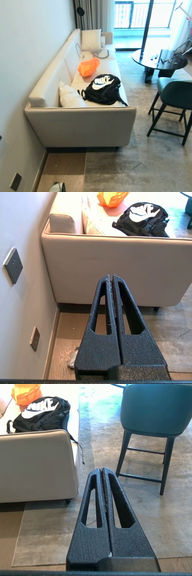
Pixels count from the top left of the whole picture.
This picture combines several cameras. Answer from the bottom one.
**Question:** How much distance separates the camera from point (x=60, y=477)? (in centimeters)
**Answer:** 101 cm.

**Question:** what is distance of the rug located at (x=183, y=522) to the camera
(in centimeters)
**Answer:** 119 cm.

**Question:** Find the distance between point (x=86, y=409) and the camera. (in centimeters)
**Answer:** 229 cm.

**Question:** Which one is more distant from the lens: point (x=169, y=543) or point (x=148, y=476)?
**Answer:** Point (x=148, y=476).

